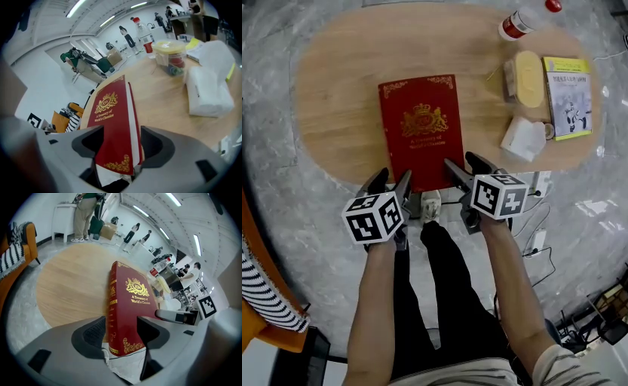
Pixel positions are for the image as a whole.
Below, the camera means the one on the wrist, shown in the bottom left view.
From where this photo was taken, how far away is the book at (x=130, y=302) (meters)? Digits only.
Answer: 0.141
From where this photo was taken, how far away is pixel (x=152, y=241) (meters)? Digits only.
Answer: 3.393
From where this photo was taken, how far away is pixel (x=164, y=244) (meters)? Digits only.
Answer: 3.330
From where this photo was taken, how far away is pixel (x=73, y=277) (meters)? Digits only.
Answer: 0.136
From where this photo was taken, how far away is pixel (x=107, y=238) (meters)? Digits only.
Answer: 1.864
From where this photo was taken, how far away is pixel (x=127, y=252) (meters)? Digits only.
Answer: 2.041
